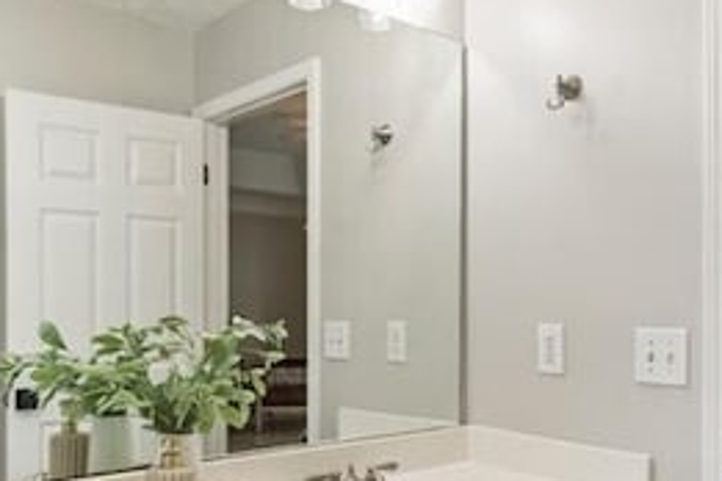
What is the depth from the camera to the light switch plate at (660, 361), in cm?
176.7
